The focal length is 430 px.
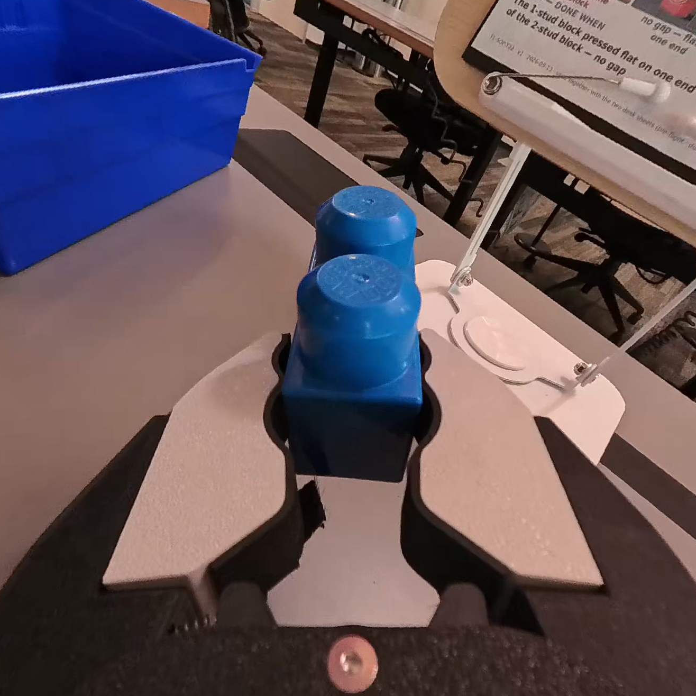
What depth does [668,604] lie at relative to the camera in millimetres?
57

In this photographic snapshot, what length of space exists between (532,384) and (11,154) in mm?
363

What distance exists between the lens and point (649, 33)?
0.242 meters

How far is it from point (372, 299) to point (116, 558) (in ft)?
0.203

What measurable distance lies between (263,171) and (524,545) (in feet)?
1.587

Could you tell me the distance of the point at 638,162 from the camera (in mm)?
232

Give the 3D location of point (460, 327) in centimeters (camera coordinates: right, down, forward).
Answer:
(9.6, -1.7, 36.5)

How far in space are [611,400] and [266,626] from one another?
1.289 ft

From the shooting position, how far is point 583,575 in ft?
0.200

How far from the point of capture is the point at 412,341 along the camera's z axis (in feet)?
0.315

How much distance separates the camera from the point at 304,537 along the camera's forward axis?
0.199 metres

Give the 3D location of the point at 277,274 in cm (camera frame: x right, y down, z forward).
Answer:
(-5.7, -5.8, 34.7)

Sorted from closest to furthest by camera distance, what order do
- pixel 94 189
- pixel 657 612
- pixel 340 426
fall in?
1. pixel 657 612
2. pixel 340 426
3. pixel 94 189

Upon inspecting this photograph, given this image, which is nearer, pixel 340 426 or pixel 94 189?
pixel 340 426

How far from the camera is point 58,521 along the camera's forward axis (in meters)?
0.069

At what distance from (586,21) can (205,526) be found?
332 millimetres

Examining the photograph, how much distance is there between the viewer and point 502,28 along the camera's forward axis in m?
0.281

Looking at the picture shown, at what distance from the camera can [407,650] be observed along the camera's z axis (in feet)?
0.161

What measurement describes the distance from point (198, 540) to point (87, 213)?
0.955 ft

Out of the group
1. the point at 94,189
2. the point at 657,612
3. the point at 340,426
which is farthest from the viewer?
the point at 94,189

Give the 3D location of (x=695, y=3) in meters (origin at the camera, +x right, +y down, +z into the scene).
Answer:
(0.183, -0.181, 0.231)

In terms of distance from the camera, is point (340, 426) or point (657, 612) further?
point (340, 426)
